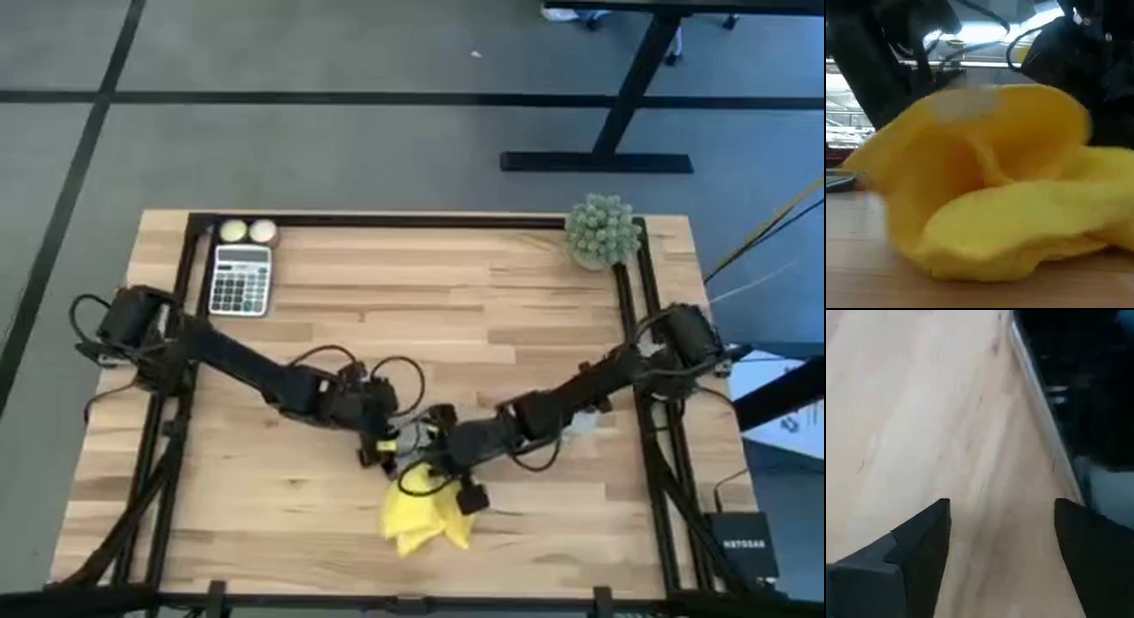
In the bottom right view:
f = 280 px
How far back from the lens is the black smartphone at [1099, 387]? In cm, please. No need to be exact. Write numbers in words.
Twelve centimetres
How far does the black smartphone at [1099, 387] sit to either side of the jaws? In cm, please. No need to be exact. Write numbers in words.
Right by five centimetres
